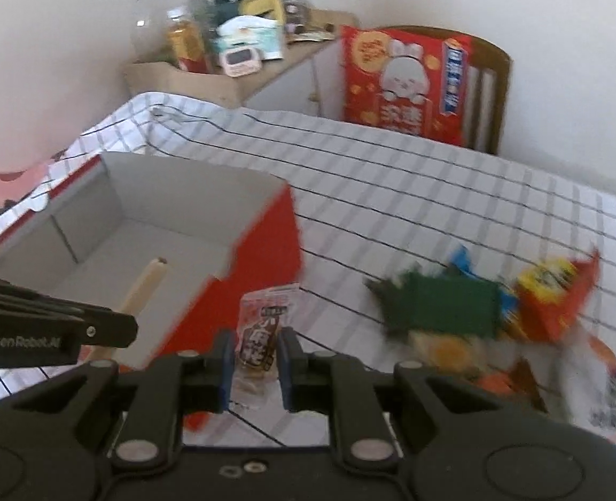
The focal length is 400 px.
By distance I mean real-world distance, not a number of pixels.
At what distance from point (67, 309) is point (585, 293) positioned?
1.175 feet

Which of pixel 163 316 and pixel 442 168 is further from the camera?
pixel 442 168

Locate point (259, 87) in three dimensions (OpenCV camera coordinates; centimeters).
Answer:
(-9.1, -32.9, 75.4)

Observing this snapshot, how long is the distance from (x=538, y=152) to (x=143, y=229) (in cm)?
110.2

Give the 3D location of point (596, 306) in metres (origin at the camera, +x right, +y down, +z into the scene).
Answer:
(0.304, 0.058, 0.332)

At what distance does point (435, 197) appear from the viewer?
477 mm

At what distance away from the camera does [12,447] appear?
1.79 inches

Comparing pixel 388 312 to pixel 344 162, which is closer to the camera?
pixel 388 312

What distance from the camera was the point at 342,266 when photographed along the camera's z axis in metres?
0.41

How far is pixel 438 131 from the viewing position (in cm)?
101.4

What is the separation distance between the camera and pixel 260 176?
0.36m

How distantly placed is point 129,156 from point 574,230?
549 mm

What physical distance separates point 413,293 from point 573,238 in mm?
246

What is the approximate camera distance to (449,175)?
50.7 cm

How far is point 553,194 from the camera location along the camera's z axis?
18.00 inches

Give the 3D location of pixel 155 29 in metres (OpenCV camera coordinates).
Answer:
(-0.323, -0.488, 0.731)

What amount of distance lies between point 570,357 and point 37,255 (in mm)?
555

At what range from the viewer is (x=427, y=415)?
2.76 inches

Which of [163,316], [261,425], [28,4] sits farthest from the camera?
[28,4]

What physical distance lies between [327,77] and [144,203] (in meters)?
0.70

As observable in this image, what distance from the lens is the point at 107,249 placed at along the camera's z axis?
1.541 feet

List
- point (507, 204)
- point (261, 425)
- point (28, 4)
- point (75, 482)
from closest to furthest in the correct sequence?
1. point (75, 482)
2. point (261, 425)
3. point (507, 204)
4. point (28, 4)

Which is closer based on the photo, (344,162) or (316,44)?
(344,162)
